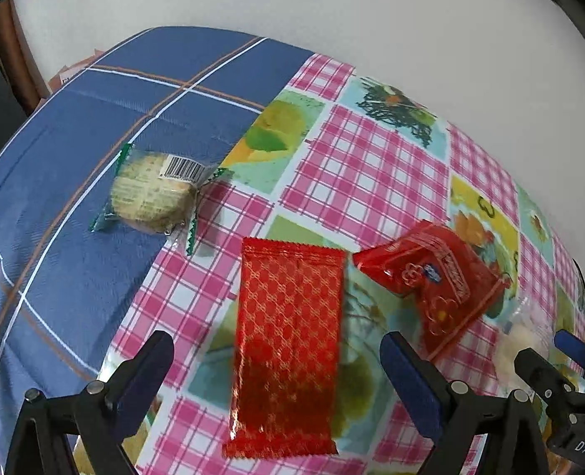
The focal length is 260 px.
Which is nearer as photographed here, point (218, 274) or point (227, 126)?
point (218, 274)

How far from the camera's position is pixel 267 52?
23.7cm

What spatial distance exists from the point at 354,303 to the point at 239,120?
15.8 cm

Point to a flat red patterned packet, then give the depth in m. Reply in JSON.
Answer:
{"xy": [286, 342], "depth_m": 0.119}

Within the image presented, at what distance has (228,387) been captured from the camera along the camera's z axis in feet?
0.371

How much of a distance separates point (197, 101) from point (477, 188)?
275 mm

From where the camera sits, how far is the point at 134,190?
12.2 cm

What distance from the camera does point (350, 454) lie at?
107 mm

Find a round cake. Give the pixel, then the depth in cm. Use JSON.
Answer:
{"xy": [151, 190], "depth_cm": 12.5}

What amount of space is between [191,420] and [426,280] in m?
0.143

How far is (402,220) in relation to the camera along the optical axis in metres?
0.171

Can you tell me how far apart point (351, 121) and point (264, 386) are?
206 mm

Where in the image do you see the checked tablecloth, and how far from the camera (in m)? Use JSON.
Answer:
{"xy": [364, 171], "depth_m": 0.181}

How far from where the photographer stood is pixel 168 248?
13.5cm

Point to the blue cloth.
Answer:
(48, 225)

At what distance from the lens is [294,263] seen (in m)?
0.138

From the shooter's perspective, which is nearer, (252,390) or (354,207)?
(252,390)

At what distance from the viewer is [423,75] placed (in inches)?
8.72

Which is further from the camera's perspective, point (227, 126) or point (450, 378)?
point (227, 126)

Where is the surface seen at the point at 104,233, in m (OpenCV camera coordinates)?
(-0.118, -0.005, 0.130)

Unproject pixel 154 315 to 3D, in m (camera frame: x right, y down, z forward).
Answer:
(-0.075, 0.041, 0.119)

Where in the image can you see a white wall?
[359,18]
